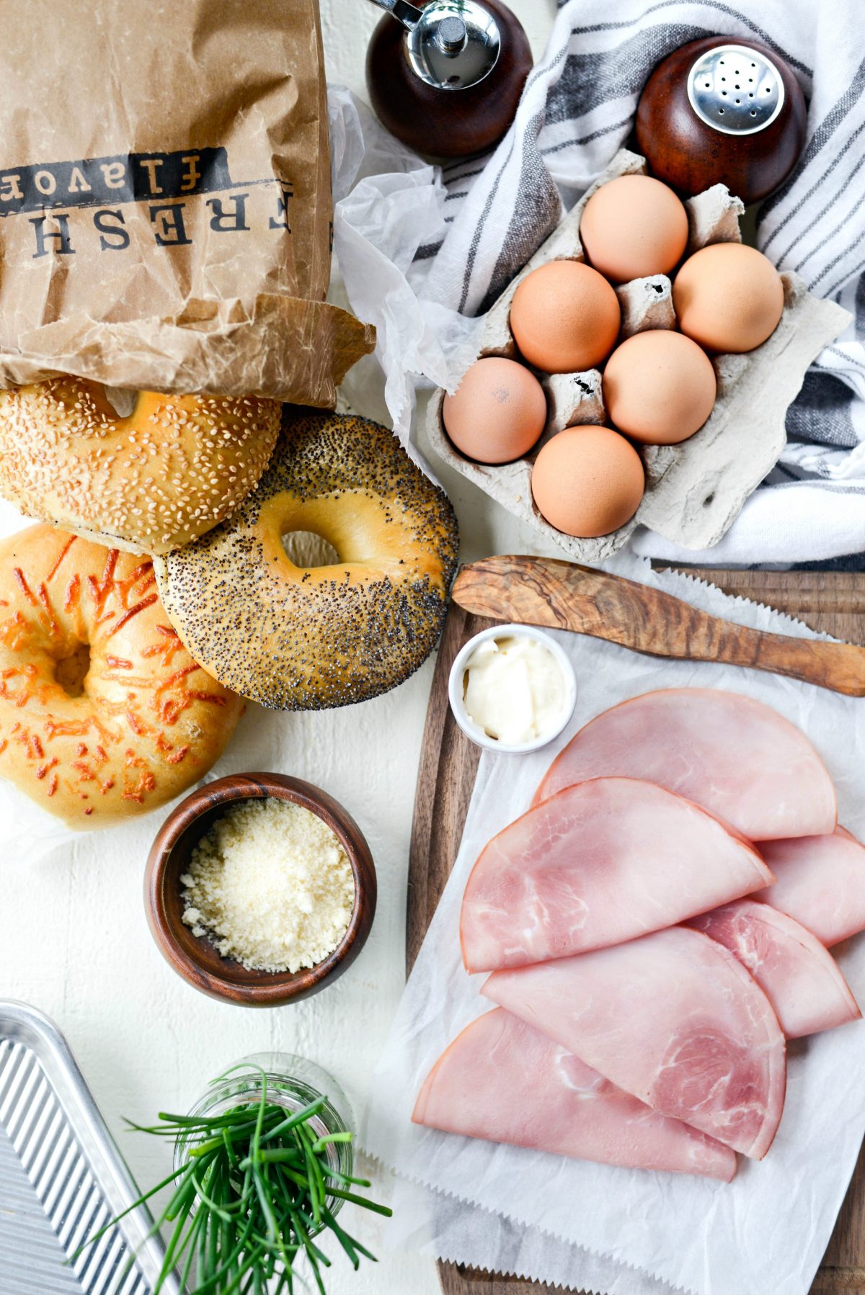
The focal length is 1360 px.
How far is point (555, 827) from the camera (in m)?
0.536
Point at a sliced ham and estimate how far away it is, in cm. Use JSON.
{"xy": [553, 1103], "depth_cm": 54.1}
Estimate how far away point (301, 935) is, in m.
0.534
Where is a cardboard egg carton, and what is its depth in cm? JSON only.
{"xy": [719, 444], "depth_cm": 54.3}
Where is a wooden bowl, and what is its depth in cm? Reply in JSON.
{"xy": [199, 947], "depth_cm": 53.1}
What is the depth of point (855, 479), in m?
0.545
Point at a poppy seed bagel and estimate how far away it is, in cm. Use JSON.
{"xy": [329, 602], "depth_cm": 52.0}
